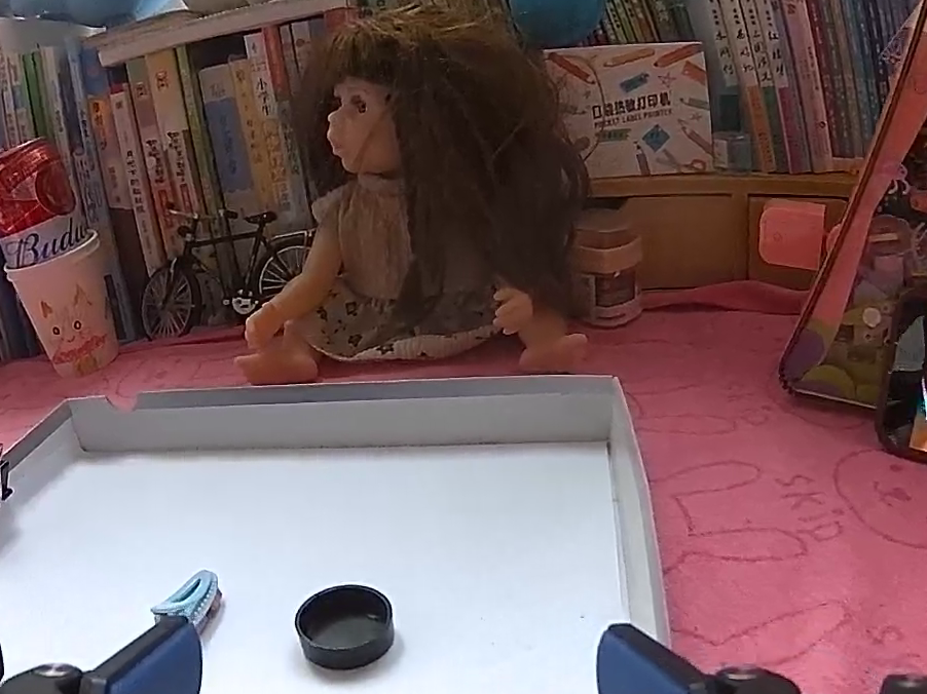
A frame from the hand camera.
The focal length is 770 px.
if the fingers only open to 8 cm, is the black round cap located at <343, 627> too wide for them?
Nope
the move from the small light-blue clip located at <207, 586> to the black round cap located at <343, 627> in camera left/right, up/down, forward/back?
Right: 5.3 cm; down: 1.0 cm; back: 1.8 cm
